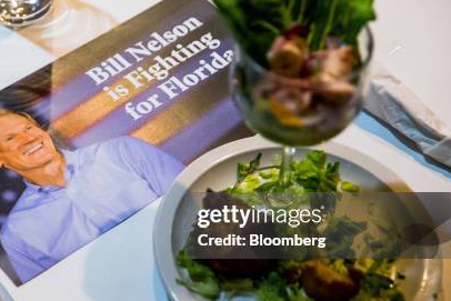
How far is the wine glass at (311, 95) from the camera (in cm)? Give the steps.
Edge pixels: (369, 26), (285, 181)
Physical size ≈ 11.3 cm
Size in pixels = √((369 − 285)² + (181 − 26)²) = 176 px
Focal length ≈ 860 px
Depth = focal length × physical size ÷ size in pixels = 860 × 11.3 ÷ 176 = 55.2 cm
